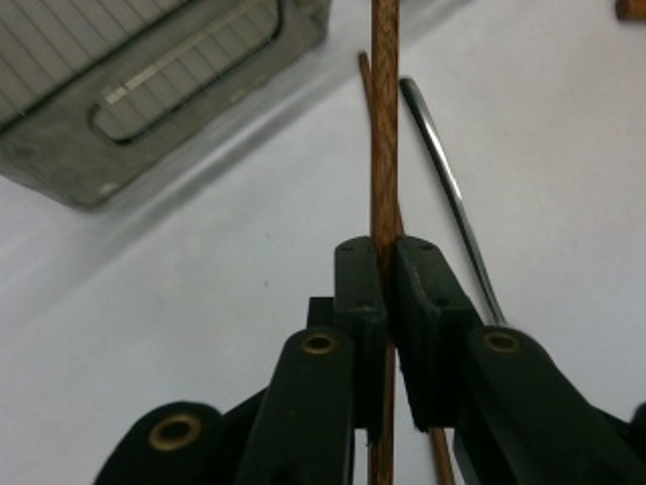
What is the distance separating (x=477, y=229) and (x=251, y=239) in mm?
110

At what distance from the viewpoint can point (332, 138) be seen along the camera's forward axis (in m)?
0.217

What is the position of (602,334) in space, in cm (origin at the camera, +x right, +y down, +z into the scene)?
(13.7, 4.5, 20.6)

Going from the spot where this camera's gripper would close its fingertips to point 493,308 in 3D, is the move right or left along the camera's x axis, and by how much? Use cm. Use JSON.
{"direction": "right", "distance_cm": 6.6}

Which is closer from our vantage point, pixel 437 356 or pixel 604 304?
pixel 437 356

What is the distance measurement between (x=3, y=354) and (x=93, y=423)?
0.158 ft

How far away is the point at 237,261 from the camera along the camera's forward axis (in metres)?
0.204

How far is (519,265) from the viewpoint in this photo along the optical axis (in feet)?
0.688

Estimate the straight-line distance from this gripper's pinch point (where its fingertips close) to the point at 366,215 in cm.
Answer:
10.0

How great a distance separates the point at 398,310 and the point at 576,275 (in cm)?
16.7

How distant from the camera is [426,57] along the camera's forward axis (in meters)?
0.227

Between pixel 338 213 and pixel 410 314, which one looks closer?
pixel 410 314

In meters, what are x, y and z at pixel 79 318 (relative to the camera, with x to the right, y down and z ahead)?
(-0.105, 0.033, 0.196)

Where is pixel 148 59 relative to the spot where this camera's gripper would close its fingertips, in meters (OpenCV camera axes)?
(-0.073, -0.068, 0.034)

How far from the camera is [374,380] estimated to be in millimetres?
72

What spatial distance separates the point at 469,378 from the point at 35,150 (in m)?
0.149

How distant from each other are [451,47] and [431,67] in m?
0.017

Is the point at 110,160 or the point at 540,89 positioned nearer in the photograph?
the point at 110,160

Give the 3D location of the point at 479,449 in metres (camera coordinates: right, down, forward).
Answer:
(0.024, 0.032, 0.065)

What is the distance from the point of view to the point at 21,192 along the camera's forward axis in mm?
204

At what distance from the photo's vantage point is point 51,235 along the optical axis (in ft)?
0.660

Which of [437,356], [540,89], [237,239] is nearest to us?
[437,356]

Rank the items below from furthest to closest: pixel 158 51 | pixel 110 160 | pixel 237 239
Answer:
pixel 237 239 > pixel 110 160 > pixel 158 51

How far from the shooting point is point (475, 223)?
8.37 inches

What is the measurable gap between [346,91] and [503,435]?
195 millimetres

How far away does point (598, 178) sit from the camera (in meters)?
0.220

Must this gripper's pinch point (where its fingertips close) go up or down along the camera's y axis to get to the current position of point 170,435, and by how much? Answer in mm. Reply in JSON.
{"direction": "down", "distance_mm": 17}
